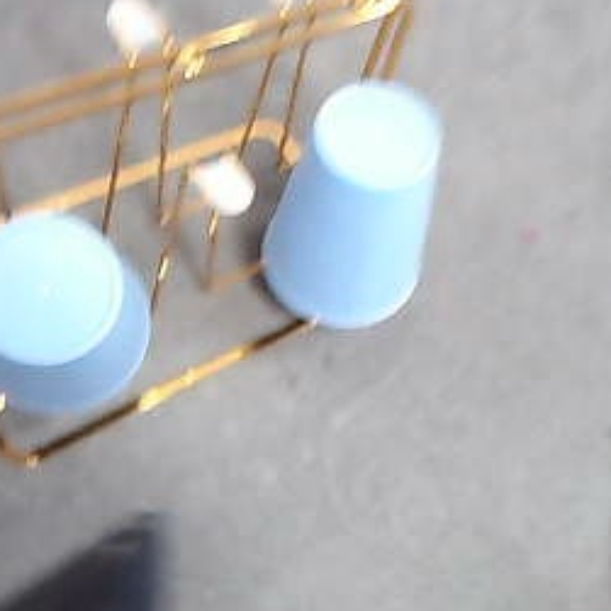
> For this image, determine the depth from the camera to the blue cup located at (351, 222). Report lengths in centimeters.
Approximately 49.5 cm.
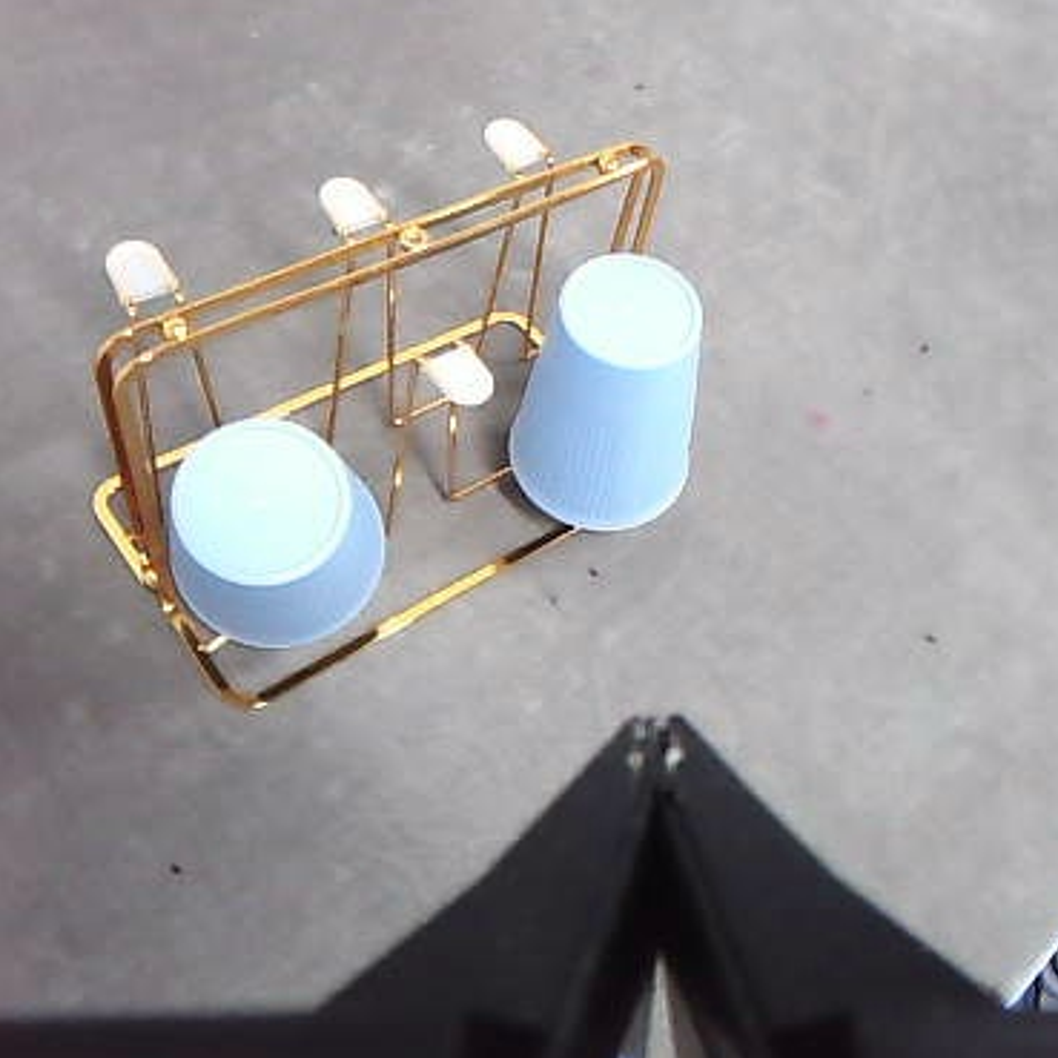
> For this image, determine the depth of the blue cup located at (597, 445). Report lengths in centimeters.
Approximately 52.9 cm.
